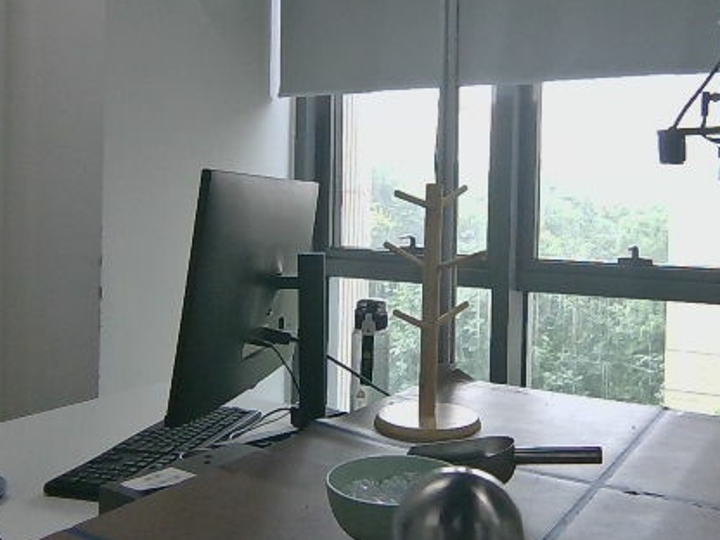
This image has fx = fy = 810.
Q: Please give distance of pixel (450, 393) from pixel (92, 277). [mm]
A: 1498 millimetres.
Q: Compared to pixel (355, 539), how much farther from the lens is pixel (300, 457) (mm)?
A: 247 millimetres.
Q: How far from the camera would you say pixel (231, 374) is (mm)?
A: 1151 millimetres.
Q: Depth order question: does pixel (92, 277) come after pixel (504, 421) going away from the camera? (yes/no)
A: Yes.
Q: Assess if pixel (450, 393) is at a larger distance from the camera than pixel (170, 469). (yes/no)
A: Yes.
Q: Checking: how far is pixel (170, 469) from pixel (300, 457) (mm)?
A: 186 millimetres.
